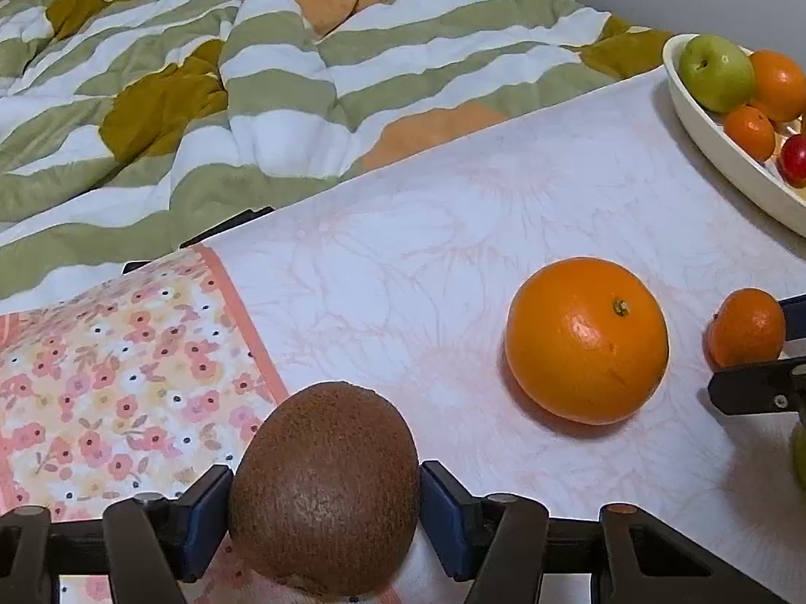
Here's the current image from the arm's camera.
> Turn the picture a full 360 degrees. Is the green fruit located at x=715, y=69 now to the left or right of the kiwi?
right
> Which of the kiwi or the green fruit located at x=715, y=69 would a right-to-left scan of the image pass over first?
the green fruit
> Suppose a sound pulse were emitted from the camera. Which would it hit sooner, the kiwi or the green fruit located at x=715, y=69?
the kiwi
> If the camera rolled a half turn around its lens axis, which side of the image would the plate located at x=760, y=181 be on, left or right?
left
> A puck slides from the tangerine located at x=585, y=329 horizontally toward the right border of the image. Will it go over the image's central vertical line?
no
